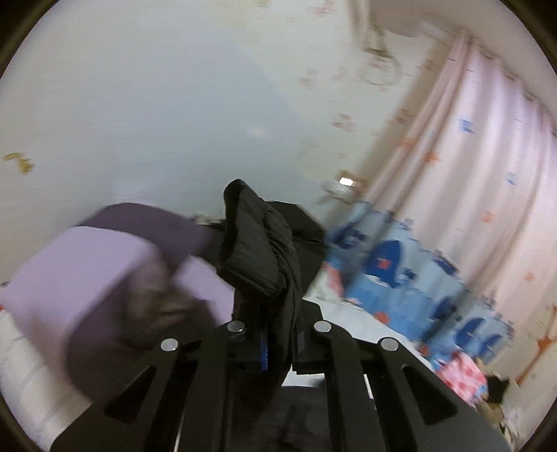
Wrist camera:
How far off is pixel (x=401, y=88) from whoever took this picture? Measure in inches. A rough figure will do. 37 inches
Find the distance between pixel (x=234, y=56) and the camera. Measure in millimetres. 412 millimetres
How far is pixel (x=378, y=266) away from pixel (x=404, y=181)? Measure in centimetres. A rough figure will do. 44 centimetres
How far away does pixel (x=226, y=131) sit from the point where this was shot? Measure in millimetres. 586 millimetres
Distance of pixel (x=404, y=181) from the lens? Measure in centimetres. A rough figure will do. 89 centimetres
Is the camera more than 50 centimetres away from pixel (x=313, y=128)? Yes
